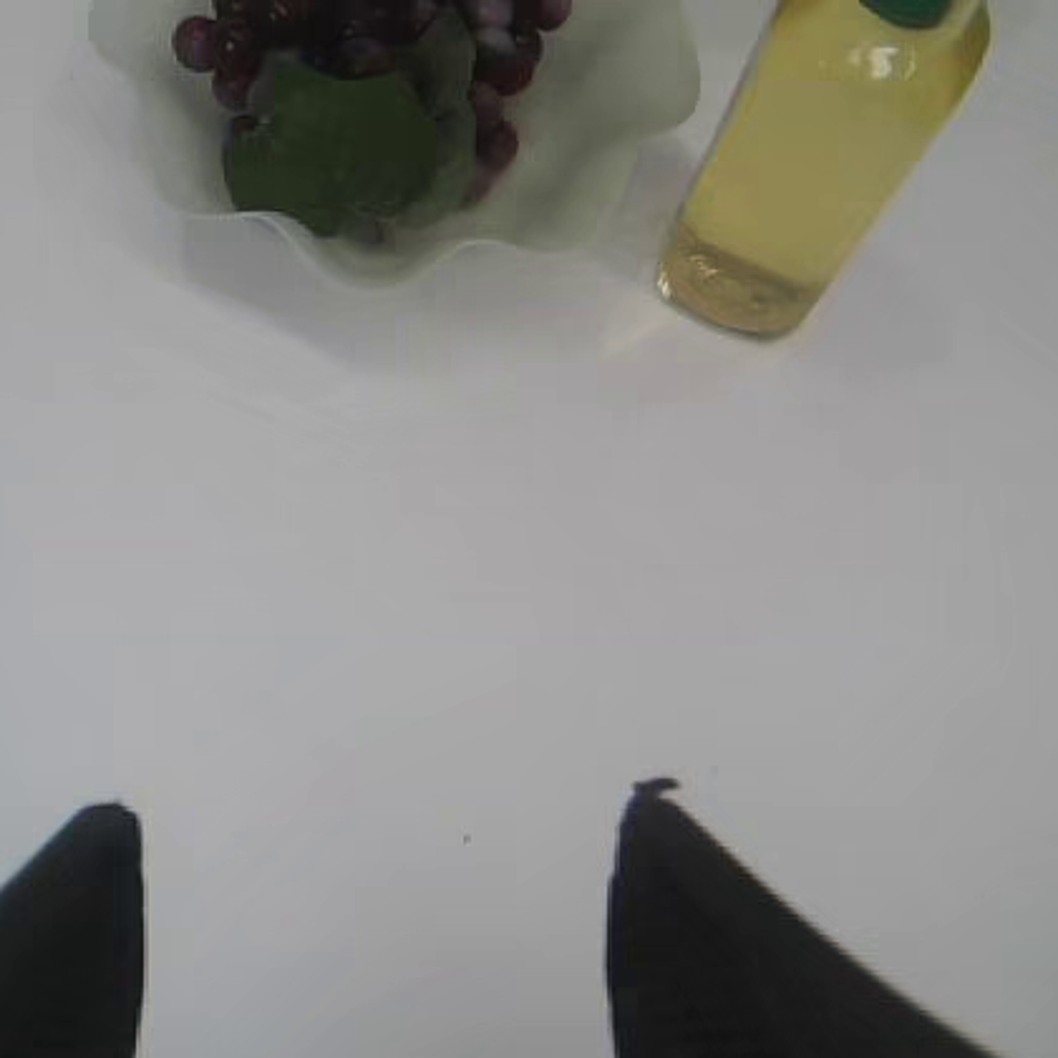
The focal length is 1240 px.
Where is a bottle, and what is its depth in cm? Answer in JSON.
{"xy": [824, 154], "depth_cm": 38.2}
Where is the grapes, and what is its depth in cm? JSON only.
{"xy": [371, 41], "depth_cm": 41.9}
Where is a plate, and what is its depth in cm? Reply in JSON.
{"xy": [608, 154], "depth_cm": 44.3}
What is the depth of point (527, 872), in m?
0.39
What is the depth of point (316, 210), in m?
0.44
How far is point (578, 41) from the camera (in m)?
0.48
